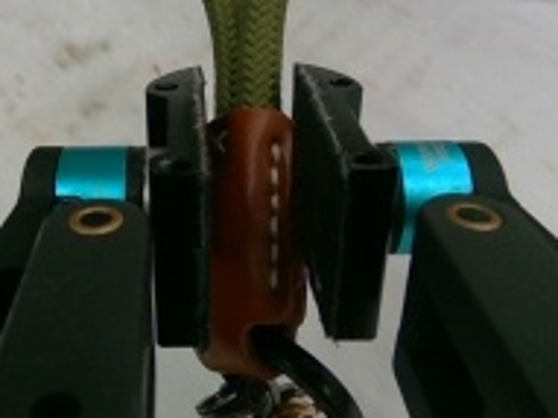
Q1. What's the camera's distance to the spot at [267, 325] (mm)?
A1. 102mm

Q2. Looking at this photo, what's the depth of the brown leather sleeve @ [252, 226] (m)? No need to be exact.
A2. 0.10m

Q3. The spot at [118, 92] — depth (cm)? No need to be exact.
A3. 21cm

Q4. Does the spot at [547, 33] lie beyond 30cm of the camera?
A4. No

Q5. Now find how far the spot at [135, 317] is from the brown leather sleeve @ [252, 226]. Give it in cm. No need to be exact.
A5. 4cm

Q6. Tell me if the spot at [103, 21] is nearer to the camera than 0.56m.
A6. Yes

